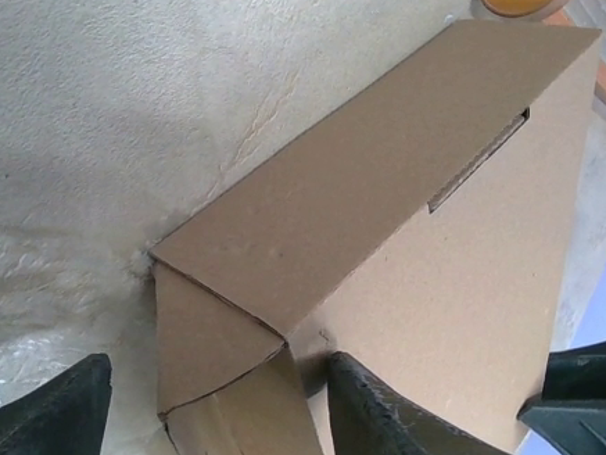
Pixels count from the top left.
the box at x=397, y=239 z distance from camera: 149 mm
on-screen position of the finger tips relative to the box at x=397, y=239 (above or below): below
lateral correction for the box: right
